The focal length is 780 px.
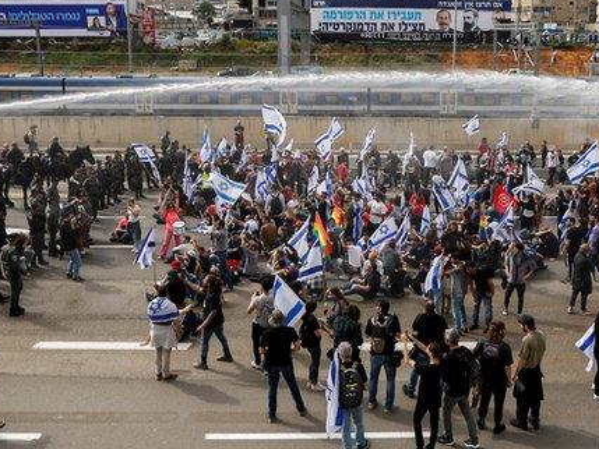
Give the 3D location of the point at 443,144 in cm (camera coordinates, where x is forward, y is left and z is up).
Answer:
(3277, -615, 342)

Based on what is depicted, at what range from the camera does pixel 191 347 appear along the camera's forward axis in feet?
40.8

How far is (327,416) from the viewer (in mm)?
9112

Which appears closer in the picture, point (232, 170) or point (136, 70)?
point (232, 170)

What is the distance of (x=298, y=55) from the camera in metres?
60.4

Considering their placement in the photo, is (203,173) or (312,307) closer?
(312,307)

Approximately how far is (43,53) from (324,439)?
53.9 meters

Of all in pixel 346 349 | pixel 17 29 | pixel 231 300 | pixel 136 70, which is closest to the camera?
pixel 346 349

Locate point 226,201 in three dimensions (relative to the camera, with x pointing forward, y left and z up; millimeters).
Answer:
(17222, 1530, 508)

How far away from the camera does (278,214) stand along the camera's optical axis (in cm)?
1790

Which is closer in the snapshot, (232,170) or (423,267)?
(423,267)

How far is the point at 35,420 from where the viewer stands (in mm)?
10168

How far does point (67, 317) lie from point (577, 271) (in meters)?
8.83

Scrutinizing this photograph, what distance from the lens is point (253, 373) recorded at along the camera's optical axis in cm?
1141

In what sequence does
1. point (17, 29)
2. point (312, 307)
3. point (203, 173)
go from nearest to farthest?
point (312, 307), point (203, 173), point (17, 29)

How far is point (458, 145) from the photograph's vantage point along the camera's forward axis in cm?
3239

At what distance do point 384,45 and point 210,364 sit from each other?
5656 centimetres

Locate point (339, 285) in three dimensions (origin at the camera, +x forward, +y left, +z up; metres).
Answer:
(15.21, -0.81, -1.17)

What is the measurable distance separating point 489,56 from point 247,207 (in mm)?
45911

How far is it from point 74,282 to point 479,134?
69.6 ft

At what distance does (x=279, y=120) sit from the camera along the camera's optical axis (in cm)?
2131

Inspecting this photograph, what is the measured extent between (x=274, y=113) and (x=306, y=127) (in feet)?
39.1

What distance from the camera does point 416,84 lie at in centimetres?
3761
